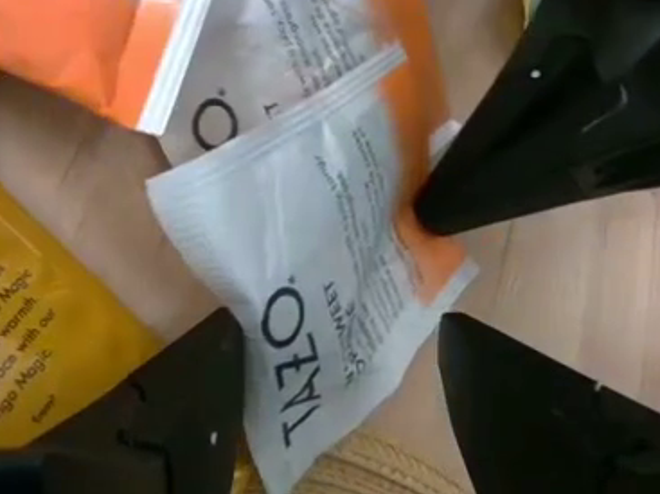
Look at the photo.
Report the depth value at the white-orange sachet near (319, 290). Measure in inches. 4.5 in
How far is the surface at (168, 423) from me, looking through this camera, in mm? 65 mm
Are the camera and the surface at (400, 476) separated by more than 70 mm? yes
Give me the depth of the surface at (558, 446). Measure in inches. 2.8 in
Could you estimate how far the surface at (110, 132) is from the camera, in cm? 9.5 cm
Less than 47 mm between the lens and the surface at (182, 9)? no
